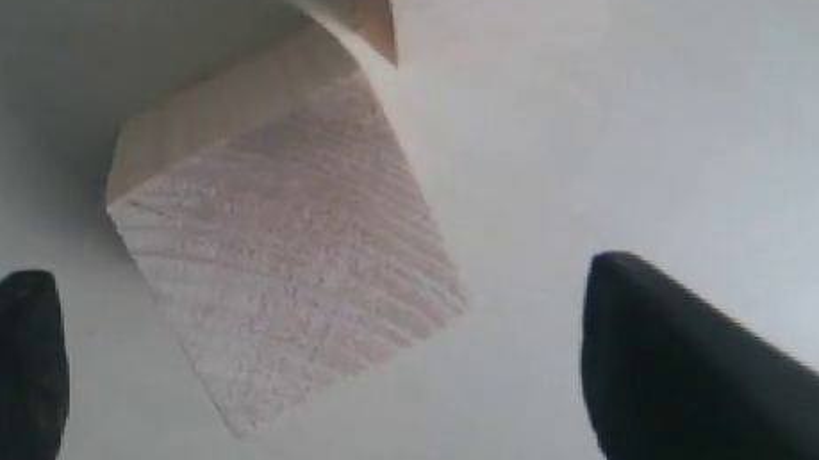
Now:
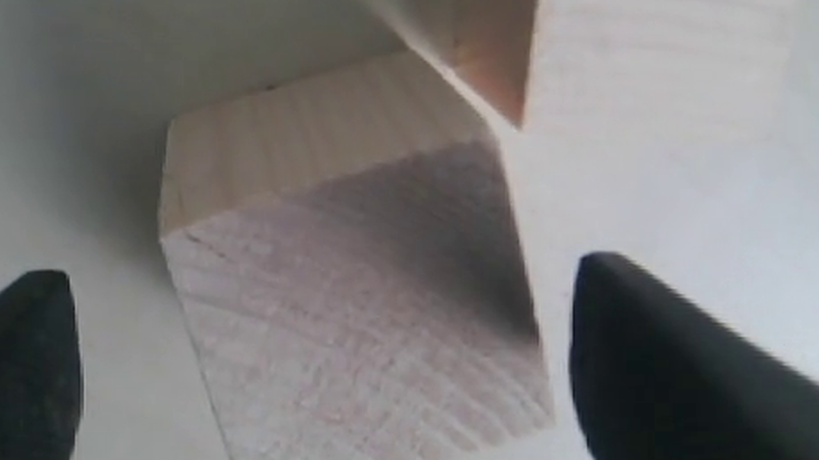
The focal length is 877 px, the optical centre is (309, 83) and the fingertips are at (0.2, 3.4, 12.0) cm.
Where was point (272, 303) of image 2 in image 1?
[211, 247]
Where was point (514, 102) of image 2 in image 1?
[391, 45]
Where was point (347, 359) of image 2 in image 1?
[284, 283]
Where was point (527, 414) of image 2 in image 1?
[447, 305]
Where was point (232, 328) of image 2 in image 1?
[183, 274]
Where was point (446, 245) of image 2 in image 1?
[345, 171]
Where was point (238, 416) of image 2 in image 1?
[203, 349]
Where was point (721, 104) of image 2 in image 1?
[563, 12]
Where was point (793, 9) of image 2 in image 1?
out of view
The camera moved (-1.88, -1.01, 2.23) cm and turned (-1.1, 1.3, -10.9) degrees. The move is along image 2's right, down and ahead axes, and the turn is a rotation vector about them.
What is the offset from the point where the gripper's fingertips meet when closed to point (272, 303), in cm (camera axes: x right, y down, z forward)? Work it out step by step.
In image 1: (211, 247)
Lens distortion: small
Corrected for the turn = (211, 247) rotated by (1.1, -1.3, 10.9) degrees = (164, 207)
Parallax in x = 164 - 272 = -108 px
Pixels from centre = 164 - 309 = -145 px
Depth = (focal length × move right - pixels from centre × move ahead) / parallax = (877 × (-1.88) - (-145) × 2.23) / (-108) = (-1648.76 - (-323.35)) / (-108) = -1325.41 / (-108) = 12.3 cm
Right of the camera = (x - centre x) × depth / focal length = (272 - 309) × 12.3 / 877 = -0.5 cm
Down from the camera = (y - centre y) × depth / focal length = (303 - 83) × 12.3 / 877 = 3.1 cm
From the fingertips = (right, down, depth) - fingertips = (-0.5, 3.1, 12.3) - (0.2, 3.4, 12.0) = (-0.7, -0.3, 0.3) cm
Between the fingers? yes
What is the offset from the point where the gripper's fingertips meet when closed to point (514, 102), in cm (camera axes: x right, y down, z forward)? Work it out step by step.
In image 1: (391, 45)
Lens distortion: small
Corrected for the turn = (391, 45) rotated by (1.1, -1.3, 10.9) degrees = (378, 43)
Parallax in x = 378 - 514 = -136 px
Pixels from centre = 378 - 309 = 69 px
Depth = (focal length × move right - pixels from centre × move ahead) / parallax = (877 × (-1.88) - 69 × 2.23) / (-136) = (-1648.76 - 153.87) / (-136) = -1802.63 / (-136) = 13.3 cm
Right of the camera = (x - centre x) × depth / focal length = (514 - 309) × 13.3 / 877 = 3.1 cm
Down from the camera = (y - centre y) × depth / focal length = (102 - 83) × 13.3 / 877 = 0.3 cm
From the fingertips = (right, down, depth) - fingertips = (3.1, 0.3, 13.3) - (0.2, 3.4, 12.0) = (2.9, -3.1, 1.3) cm
Between the fingers? no
